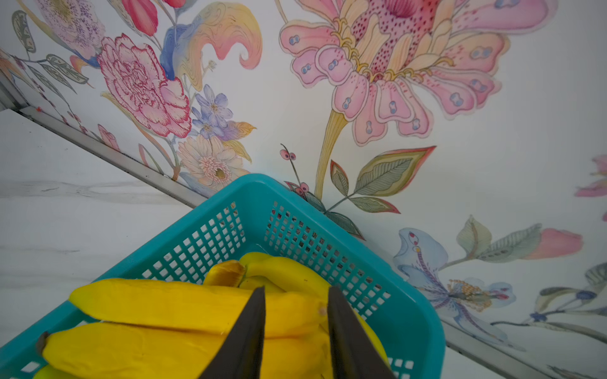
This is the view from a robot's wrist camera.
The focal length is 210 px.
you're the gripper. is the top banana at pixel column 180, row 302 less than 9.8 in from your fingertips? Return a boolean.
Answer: True
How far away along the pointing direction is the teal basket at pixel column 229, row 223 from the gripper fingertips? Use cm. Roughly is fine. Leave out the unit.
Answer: 16
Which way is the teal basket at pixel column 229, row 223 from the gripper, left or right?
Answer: left
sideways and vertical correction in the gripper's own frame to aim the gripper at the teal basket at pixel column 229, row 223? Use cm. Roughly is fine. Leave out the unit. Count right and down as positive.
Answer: (-9, 8)
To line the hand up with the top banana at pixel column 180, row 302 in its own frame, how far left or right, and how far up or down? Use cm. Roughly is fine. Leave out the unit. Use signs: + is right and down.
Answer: (-9, 6)
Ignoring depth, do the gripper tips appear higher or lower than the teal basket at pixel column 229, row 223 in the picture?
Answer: Lower
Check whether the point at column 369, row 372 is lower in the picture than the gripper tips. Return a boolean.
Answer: True
